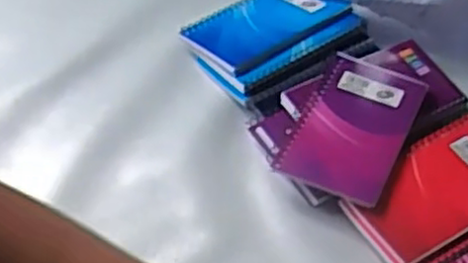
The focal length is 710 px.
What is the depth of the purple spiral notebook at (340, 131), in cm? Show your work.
Endpoints: (378, 65), (322, 190)
Real size ≈ 10.6 cm
Apparent size = √((378 - 322)² + (190 - 65)²) = 137 px
Distance from the camera = focal length × real size / apparent size = 710 × 10.6 / 137 = 54.9 cm
